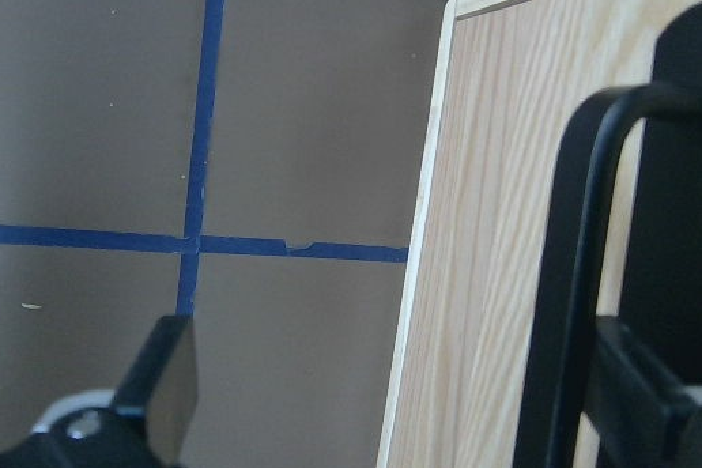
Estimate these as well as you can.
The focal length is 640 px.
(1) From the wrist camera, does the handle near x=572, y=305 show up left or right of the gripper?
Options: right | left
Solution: right
